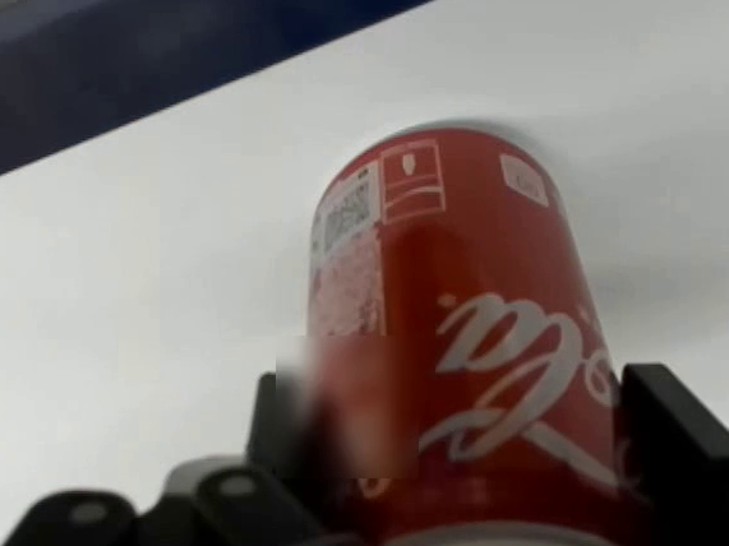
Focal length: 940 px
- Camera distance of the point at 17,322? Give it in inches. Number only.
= 8.7
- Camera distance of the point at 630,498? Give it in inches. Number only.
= 5.3
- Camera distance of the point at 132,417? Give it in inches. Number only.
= 9.9
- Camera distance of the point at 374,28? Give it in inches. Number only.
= 7.2
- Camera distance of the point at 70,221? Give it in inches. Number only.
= 8.0
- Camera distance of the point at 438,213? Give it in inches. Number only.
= 6.6
